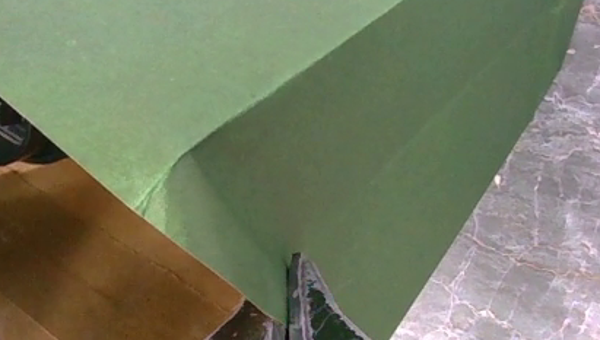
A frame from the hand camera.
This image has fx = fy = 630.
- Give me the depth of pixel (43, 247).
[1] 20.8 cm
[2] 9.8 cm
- 1
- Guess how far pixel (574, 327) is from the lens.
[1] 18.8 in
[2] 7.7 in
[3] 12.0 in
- 3
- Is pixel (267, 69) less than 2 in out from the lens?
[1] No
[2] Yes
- 1
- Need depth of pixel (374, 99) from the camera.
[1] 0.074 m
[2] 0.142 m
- 2
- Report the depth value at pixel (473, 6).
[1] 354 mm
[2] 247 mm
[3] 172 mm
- 3
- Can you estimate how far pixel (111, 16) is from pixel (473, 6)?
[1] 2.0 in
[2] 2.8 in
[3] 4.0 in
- 3
